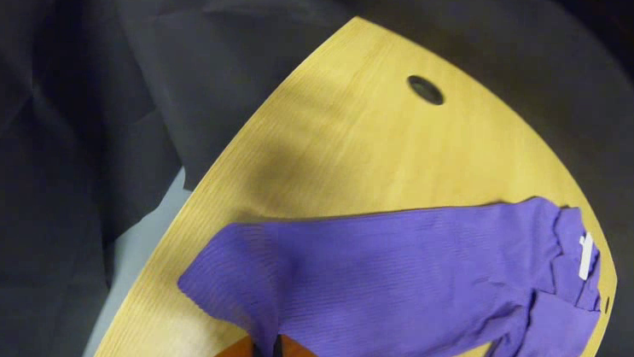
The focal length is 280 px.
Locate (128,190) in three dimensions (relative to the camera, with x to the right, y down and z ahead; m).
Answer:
(-0.557, 0.017, 0.678)

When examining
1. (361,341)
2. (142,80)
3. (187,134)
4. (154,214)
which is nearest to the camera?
(361,341)

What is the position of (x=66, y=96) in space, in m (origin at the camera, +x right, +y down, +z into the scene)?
(-0.421, -0.207, 0.317)

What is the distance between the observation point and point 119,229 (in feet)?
2.457

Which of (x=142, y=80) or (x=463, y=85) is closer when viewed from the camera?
(x=463, y=85)

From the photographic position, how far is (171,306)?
0.475ft

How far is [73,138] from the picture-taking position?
373 millimetres

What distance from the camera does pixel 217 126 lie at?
670 mm

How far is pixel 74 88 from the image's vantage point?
33.3 centimetres

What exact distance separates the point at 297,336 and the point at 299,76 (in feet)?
0.894

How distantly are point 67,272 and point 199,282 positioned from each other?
2.046 feet

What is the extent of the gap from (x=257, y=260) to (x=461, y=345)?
0.213m

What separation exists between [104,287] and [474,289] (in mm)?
1035

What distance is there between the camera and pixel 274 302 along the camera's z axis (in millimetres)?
149

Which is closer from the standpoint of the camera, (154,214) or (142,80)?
(142,80)

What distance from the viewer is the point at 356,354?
159 millimetres

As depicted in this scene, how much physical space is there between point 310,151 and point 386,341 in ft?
0.605

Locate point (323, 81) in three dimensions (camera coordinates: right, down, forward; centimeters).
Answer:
(1.2, -12.1, 28.3)

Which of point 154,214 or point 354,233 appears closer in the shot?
point 354,233

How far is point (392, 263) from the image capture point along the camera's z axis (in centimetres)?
19.8

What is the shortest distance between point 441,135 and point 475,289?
19.3 cm

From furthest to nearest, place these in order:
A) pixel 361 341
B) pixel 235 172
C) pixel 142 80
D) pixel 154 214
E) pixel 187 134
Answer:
pixel 154 214 > pixel 187 134 > pixel 142 80 > pixel 235 172 > pixel 361 341

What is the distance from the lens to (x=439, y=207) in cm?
24.7
